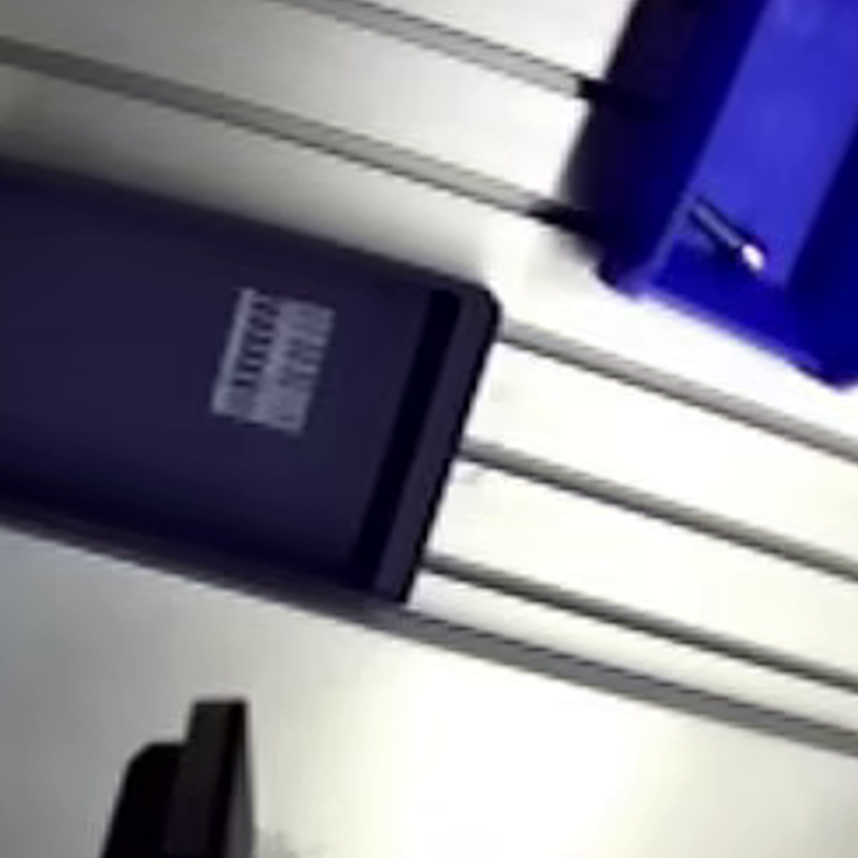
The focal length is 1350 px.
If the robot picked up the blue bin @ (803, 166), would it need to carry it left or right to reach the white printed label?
Left
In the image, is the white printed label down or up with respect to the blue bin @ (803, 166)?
Down
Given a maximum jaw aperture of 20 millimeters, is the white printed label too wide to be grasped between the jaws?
Yes
